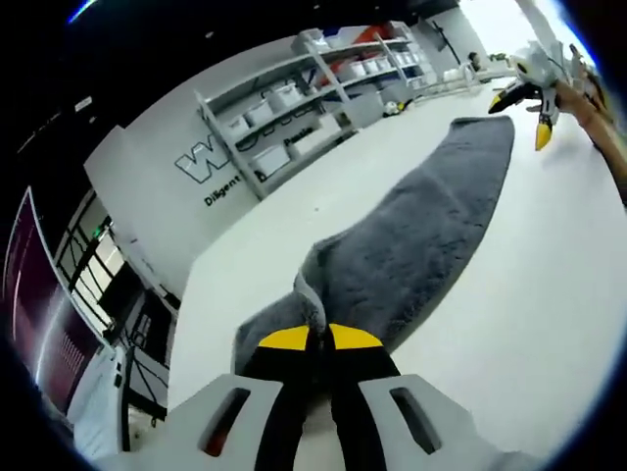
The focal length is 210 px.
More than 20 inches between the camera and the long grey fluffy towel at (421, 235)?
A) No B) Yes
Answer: A) No
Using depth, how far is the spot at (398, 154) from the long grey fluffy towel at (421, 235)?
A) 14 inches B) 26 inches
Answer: A) 14 inches
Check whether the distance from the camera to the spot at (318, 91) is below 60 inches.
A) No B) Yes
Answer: A) No
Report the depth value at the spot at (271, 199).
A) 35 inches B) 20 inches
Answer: A) 35 inches
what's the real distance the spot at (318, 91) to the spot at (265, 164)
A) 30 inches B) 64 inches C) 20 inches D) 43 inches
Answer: D) 43 inches
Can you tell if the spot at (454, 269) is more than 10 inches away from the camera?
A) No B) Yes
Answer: A) No
